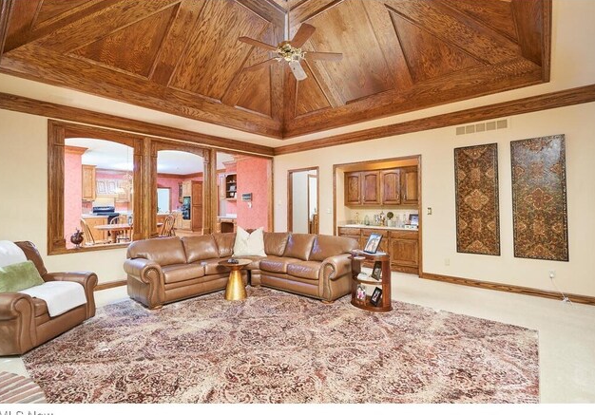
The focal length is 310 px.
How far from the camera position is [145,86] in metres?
4.61

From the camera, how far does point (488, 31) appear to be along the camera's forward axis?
12.2ft

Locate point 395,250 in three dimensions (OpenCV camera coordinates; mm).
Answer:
(1958, 852, 6082)

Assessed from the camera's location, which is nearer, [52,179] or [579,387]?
[579,387]

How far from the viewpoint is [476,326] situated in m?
3.29

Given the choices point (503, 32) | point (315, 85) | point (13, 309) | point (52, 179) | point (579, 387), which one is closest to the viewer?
point (579, 387)

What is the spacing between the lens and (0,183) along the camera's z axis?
4107 mm

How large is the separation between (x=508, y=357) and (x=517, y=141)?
3348 mm

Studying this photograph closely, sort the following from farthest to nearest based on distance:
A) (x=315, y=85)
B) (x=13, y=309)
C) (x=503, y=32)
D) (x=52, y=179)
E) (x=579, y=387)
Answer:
(x=315, y=85) → (x=52, y=179) → (x=503, y=32) → (x=13, y=309) → (x=579, y=387)

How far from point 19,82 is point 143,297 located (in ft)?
10.1

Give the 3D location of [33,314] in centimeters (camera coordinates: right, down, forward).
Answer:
(-237, 97, 274)

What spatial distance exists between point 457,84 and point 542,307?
10.6 feet

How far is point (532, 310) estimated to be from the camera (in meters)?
3.80

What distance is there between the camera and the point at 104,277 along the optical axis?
506 centimetres

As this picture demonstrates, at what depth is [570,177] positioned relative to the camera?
4.15 m

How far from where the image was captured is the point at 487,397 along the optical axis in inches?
80.7

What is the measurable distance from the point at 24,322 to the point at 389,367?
313 centimetres

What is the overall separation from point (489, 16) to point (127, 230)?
24.9 feet

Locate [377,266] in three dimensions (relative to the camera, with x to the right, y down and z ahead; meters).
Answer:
(1.04, 0.76, 3.96)

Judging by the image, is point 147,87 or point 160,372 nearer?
point 160,372

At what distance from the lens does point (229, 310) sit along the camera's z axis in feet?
12.6

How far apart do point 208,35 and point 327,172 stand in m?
3.66

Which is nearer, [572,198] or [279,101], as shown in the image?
[572,198]
